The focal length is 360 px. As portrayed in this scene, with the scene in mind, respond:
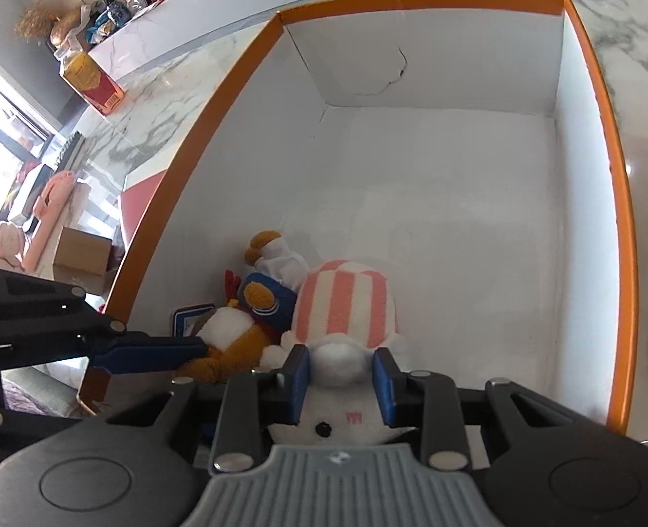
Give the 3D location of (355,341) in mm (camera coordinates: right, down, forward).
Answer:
(11, 27, 125)

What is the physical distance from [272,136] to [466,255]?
15.8cm

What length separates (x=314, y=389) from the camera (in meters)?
0.120

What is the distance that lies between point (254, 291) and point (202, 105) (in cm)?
35.5

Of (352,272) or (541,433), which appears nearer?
(541,433)

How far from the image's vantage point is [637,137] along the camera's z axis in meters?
0.206

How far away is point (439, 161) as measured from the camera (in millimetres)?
253

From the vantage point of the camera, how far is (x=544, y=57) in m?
0.184

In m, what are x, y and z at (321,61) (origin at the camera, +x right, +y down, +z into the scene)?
(-0.004, -0.162, 0.260)

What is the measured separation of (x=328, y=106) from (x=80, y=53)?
0.556m

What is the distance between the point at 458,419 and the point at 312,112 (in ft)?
0.921

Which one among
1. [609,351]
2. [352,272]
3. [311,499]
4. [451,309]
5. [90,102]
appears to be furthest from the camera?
[90,102]

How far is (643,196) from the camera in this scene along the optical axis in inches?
7.38

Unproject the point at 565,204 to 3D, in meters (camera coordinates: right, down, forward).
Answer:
(0.158, -0.040, 0.197)

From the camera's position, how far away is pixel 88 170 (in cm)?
50.8

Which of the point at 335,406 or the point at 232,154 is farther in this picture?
the point at 232,154

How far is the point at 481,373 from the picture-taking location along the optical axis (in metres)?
0.185

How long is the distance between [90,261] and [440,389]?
34.2cm

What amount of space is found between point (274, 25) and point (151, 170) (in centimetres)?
21.1

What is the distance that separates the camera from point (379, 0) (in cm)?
19.4

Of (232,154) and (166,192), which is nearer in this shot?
(166,192)

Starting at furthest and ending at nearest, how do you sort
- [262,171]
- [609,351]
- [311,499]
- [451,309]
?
[262,171]
[451,309]
[609,351]
[311,499]

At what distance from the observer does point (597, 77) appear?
117 mm
